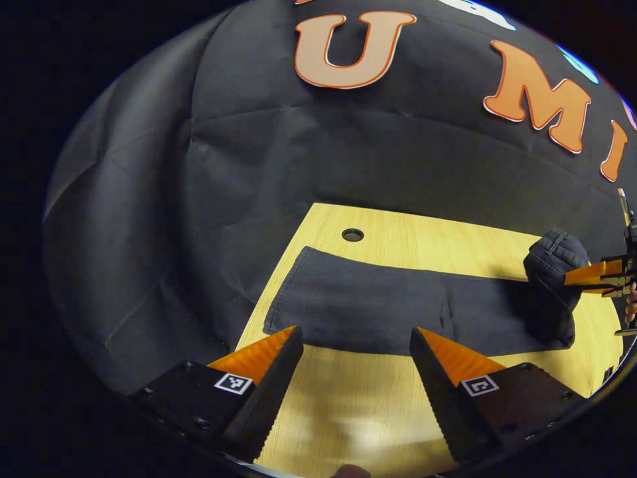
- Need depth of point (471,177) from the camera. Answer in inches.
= 17.1
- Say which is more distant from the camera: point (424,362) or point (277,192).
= point (277,192)
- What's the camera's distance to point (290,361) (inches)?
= 4.5
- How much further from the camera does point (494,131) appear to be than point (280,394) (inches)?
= 8.9
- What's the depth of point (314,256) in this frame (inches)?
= 18.5
